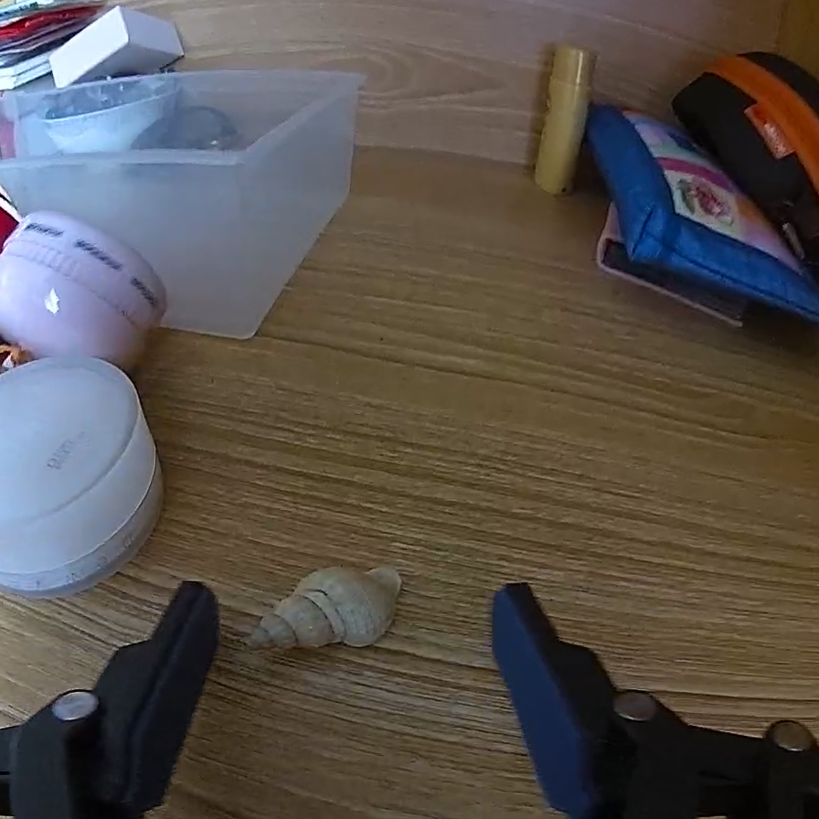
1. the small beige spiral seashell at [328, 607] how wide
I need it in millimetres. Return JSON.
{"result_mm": 18}
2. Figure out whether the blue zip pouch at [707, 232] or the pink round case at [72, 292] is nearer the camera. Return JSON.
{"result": "pink round case"}
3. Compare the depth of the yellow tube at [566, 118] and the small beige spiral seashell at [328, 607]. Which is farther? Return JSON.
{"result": "yellow tube"}
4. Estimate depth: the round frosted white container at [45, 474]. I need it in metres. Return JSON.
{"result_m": 0.12}
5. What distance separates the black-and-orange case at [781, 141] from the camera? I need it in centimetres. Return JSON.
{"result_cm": 17}
